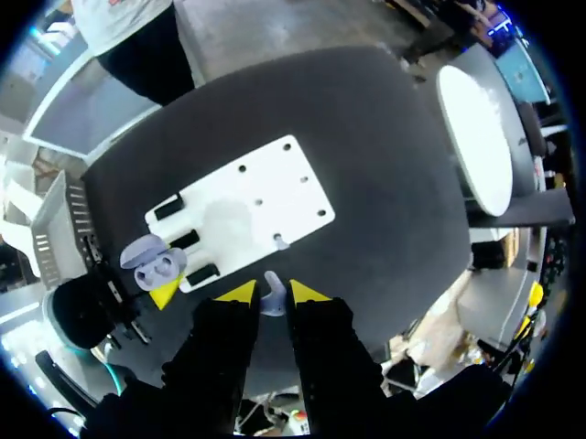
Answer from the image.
In camera coordinates, the open case near (x=157, y=265) has a depth of 13 cm.
By my estimate, the surface at (x=305, y=184) is 30 cm from the camera.
The actual distance between the open case near (x=157, y=265) and the surface at (x=303, y=201) is close to 23 cm.
